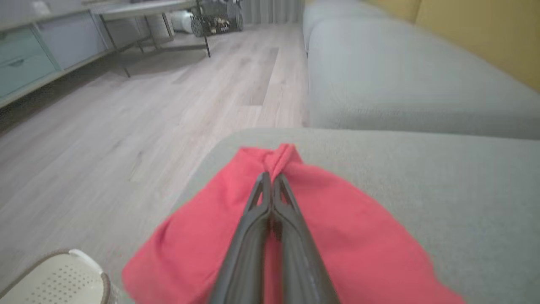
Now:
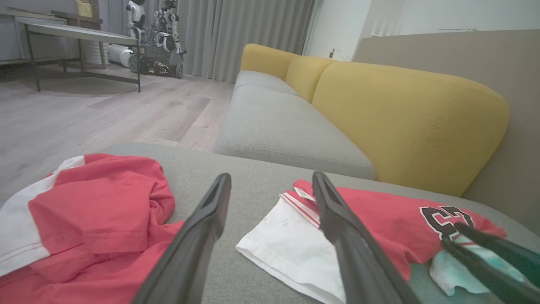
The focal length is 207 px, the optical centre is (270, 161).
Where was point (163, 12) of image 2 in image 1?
out of view
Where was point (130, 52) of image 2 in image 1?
[191, 15]
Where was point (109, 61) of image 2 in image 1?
[174, 30]
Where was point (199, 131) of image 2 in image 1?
[279, 89]
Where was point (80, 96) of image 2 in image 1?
[162, 74]
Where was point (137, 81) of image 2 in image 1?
[205, 45]
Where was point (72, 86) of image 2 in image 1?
[153, 66]
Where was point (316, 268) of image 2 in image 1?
out of view
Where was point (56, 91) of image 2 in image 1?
[142, 74]
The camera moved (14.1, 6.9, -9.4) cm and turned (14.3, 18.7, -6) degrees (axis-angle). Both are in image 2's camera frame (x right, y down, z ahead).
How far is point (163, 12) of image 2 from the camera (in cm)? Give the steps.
Match in image 1: out of view, so can't triangulate
Depth by eye ≈ 266.9 cm
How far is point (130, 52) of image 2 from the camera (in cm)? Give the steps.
Match in image 1: (191, 15)
Lens distortion: small
Without the rotation = (191, 15) rotated by (-14.3, -18.7, 6) degrees = (134, 54)
Shift in x = 134 - 130 = 4 px, too small to triangulate
Depth by eye ≈ 261.3 cm
